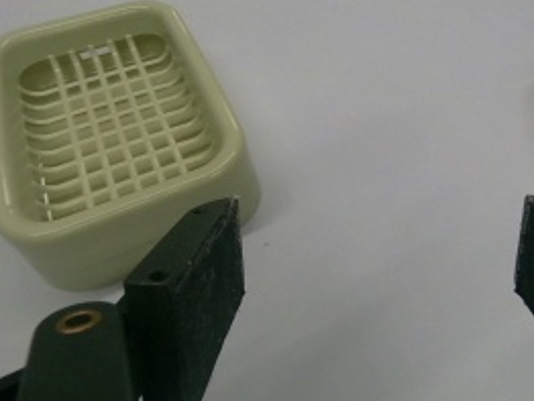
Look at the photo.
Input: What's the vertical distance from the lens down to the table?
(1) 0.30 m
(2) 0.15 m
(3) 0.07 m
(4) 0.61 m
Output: 2
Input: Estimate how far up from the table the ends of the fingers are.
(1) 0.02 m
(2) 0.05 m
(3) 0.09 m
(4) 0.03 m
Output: 2
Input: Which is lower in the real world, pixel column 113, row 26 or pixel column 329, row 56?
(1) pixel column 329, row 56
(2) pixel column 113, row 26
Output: 1
